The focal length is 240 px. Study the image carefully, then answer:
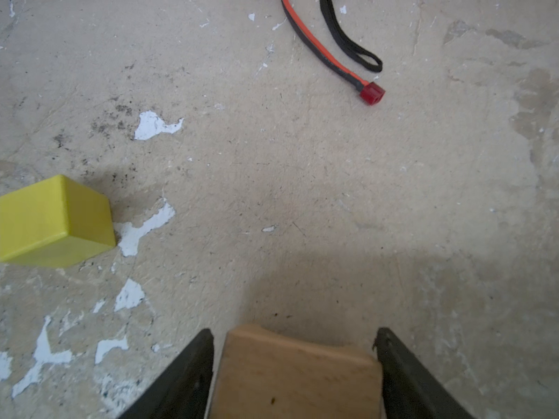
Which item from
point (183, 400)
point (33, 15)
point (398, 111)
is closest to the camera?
point (183, 400)

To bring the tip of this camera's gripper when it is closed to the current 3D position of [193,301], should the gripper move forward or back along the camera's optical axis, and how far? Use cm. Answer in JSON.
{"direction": "forward", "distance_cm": 3.0}

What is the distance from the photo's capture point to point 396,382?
0.244 ft

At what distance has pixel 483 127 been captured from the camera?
0.142 meters

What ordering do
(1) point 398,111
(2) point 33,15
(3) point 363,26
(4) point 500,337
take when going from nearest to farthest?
(4) point 500,337, (1) point 398,111, (3) point 363,26, (2) point 33,15

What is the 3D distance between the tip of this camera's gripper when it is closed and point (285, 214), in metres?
0.062

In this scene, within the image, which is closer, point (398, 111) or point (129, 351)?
point (129, 351)

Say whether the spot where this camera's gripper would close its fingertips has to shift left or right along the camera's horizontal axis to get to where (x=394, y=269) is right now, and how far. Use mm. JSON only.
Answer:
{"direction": "right", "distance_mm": 56}

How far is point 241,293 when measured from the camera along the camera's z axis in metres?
0.124

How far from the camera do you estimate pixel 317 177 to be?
14.0 centimetres

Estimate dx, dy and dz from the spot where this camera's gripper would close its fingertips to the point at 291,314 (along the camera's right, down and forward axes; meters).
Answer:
(0.001, 0.000, 0.025)

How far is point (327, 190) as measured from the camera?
13.7 cm

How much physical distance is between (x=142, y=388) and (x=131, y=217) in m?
0.082

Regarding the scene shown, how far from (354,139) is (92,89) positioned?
18.3 cm

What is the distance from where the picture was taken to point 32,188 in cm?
11.6

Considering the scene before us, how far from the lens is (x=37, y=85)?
0.577 ft

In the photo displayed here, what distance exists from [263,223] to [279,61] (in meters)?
0.113

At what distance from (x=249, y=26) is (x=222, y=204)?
0.445 feet

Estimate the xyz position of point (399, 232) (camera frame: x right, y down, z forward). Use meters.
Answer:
(0.067, 0.012, 0.127)

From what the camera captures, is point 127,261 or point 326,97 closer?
point 127,261

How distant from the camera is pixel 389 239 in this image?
12.6 cm

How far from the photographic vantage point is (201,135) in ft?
0.507

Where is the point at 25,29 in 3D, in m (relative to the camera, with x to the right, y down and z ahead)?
(-0.195, -0.131, 0.194)

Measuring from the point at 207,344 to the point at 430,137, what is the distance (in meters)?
0.161

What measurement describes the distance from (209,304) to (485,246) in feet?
0.491

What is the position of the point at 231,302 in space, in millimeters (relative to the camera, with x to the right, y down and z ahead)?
(-24, 45, 123)

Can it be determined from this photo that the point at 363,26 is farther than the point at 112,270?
Yes
